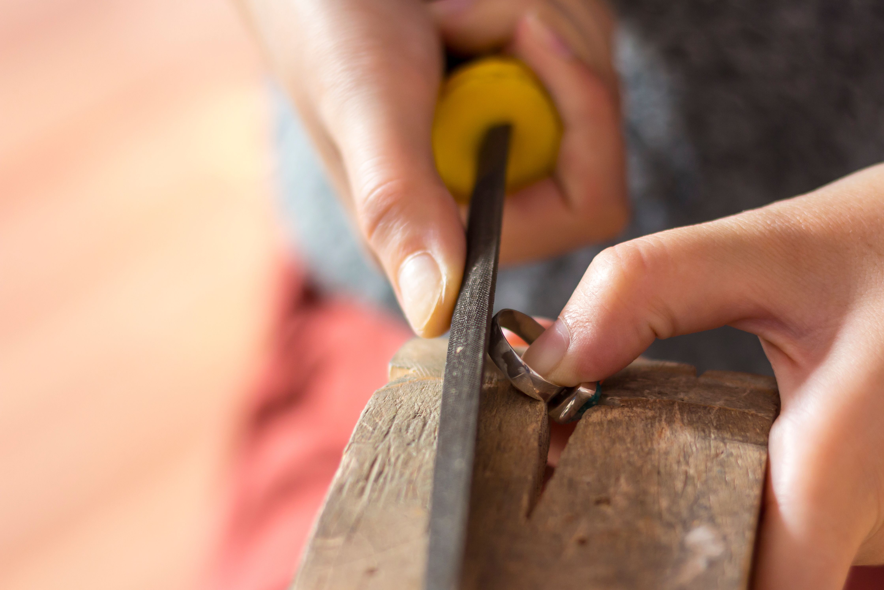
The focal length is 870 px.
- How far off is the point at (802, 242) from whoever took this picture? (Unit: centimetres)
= 13.9
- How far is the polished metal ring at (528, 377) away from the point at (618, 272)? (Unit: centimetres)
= 2.1
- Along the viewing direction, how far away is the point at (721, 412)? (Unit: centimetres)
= 13.6
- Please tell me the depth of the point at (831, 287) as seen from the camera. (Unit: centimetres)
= 13.8
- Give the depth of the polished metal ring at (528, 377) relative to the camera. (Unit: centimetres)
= 13.7
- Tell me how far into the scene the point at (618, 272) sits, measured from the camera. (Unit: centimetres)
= 13.5
